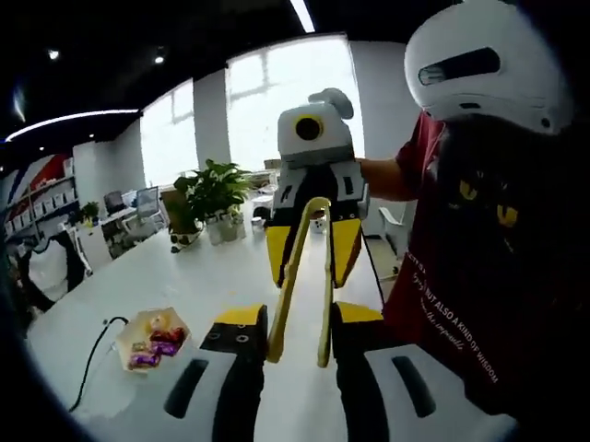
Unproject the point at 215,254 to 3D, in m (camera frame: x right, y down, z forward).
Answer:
(-0.337, 0.141, 0.706)

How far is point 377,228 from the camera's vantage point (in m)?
2.296

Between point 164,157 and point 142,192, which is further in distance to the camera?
point 164,157

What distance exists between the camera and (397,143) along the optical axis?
1914mm

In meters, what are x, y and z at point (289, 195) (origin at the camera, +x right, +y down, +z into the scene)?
(-0.010, -0.022, 0.182)

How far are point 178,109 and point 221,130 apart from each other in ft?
3.731

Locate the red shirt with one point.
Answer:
(478,277)

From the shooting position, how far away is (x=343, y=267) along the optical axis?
117mm

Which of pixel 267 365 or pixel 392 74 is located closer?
pixel 267 365

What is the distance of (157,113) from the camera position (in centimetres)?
246.2

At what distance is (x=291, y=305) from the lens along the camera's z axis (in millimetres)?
435

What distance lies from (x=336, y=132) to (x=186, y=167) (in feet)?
10.562

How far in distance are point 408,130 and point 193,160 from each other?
3.042 meters

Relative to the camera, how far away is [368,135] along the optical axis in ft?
6.479

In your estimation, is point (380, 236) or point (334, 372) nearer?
point (334, 372)

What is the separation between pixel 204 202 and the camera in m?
0.785

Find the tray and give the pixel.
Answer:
[153, 337]

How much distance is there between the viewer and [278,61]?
6.142ft

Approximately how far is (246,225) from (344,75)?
6.840ft
